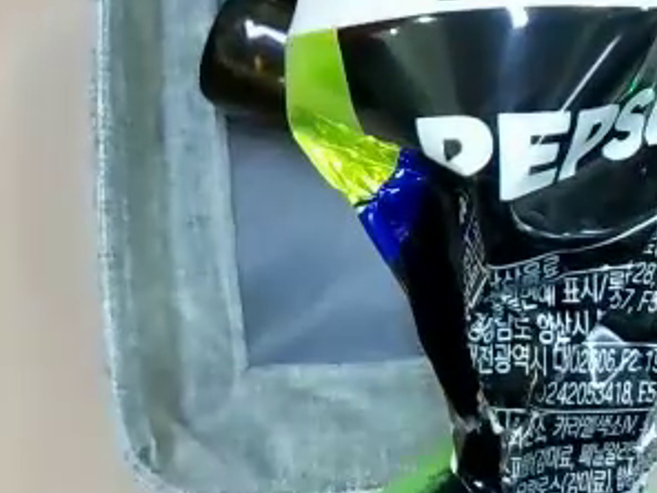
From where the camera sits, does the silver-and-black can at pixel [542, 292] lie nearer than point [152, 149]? Yes.
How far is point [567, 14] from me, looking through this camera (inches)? ~3 inches.
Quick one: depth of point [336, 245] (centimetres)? ~34 centimetres.
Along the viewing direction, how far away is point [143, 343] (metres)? ~0.29 metres.
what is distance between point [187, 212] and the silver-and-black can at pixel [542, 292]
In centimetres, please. ~26 centimetres.
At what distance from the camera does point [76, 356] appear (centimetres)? ~35 centimetres.
